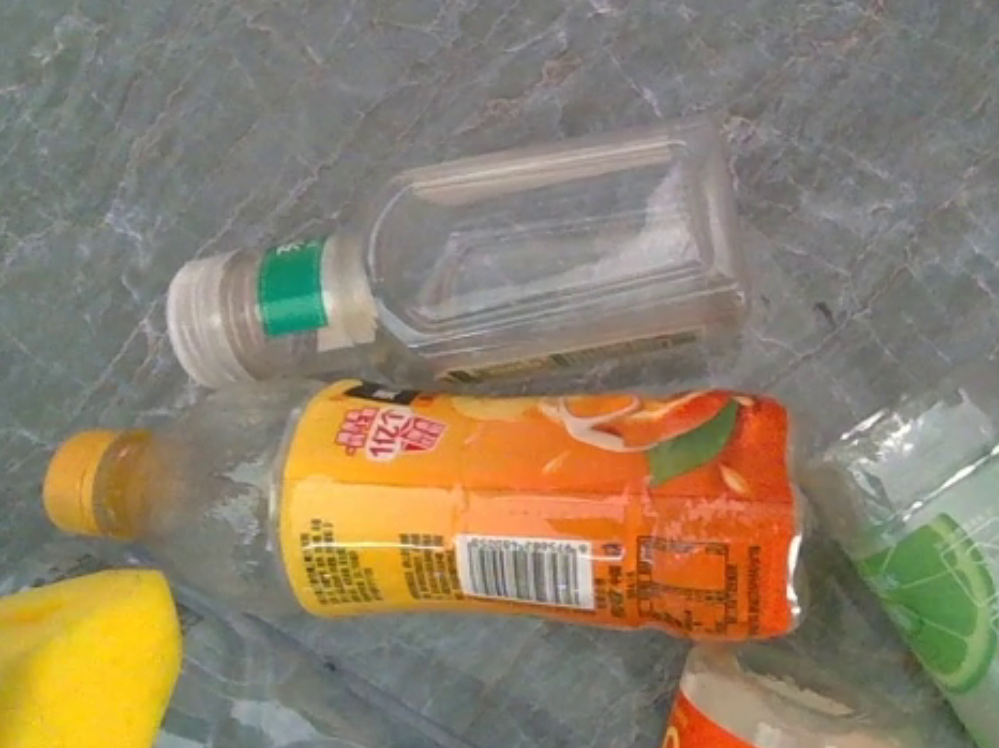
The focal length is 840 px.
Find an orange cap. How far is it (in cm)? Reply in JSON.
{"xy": [69, 487], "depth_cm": 22.8}
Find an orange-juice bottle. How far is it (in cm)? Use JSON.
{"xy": [296, 496], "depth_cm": 20.4}
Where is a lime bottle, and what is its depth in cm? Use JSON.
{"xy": [950, 496], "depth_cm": 18.9}
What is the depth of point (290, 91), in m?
0.30
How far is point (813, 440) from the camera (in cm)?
24.9
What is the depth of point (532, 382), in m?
0.24
